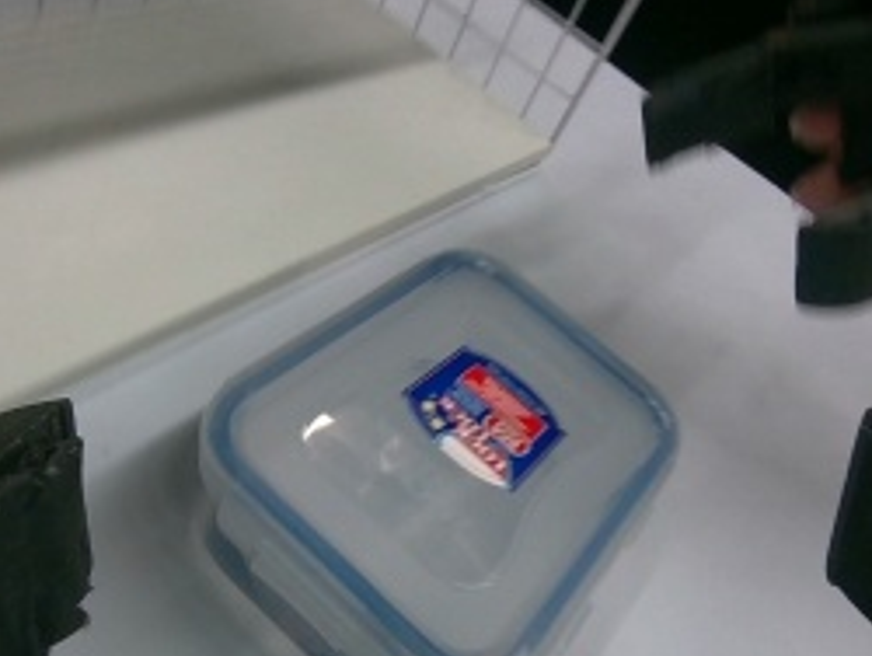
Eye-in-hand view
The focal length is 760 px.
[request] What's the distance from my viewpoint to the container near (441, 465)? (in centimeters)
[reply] The depth is 17.9 centimeters.
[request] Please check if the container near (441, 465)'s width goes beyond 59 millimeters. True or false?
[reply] true
